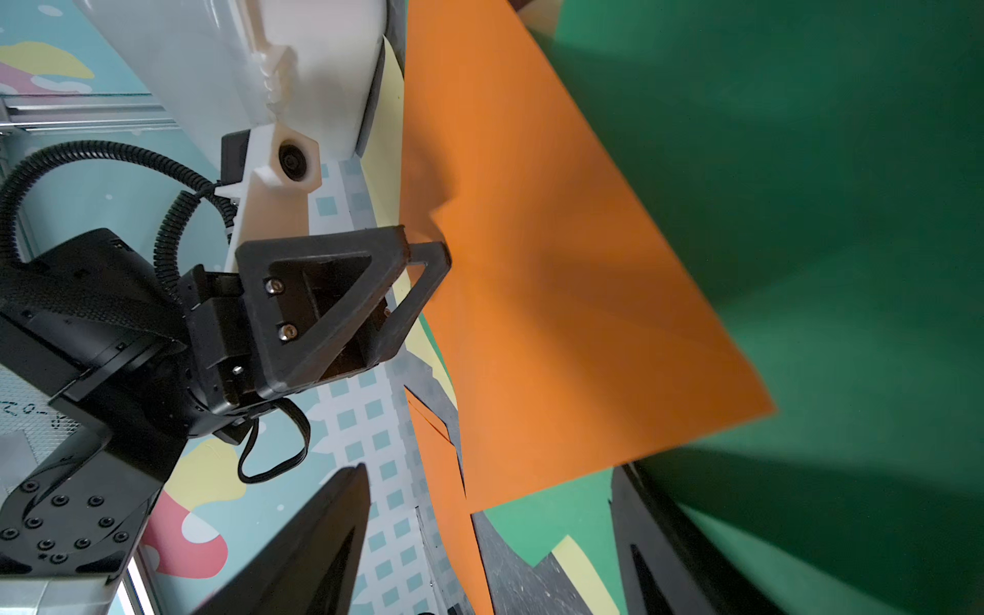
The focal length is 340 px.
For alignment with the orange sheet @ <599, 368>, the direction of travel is right.
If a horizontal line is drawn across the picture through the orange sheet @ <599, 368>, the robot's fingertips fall below it.
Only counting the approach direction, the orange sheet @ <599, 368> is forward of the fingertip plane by 1.6 cm.
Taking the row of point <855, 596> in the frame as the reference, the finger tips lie above it.
